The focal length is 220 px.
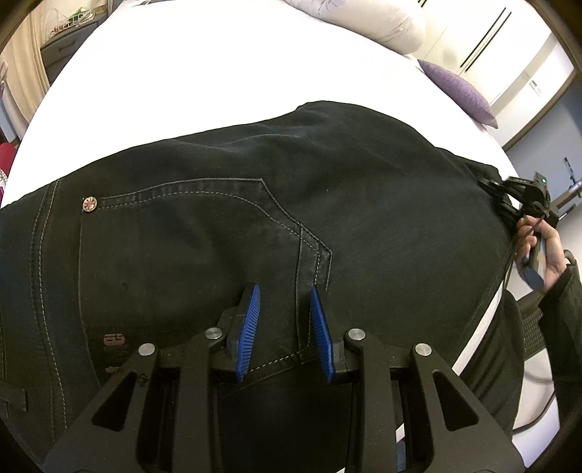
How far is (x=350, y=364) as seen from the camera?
6.7 centimetres

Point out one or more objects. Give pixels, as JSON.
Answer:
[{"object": "purple pillow", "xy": [458, 91]}, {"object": "dark dresser", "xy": [65, 54]}, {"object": "white bed", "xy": [218, 73]}, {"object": "white pillow", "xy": [363, 18]}]
